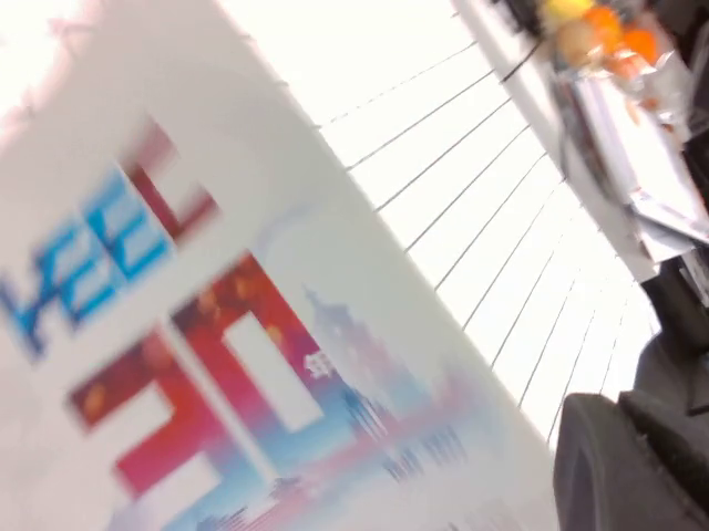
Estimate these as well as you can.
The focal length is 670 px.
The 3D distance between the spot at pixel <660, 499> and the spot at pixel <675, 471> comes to 0.5 inches.
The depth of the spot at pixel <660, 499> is 3.1 inches.
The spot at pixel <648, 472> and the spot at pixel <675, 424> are 0.7 inches apart.
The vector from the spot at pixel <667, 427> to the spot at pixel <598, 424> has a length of 0.4 inches.
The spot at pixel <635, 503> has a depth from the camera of 3.0 inches.
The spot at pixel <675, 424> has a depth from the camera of 3.9 inches.
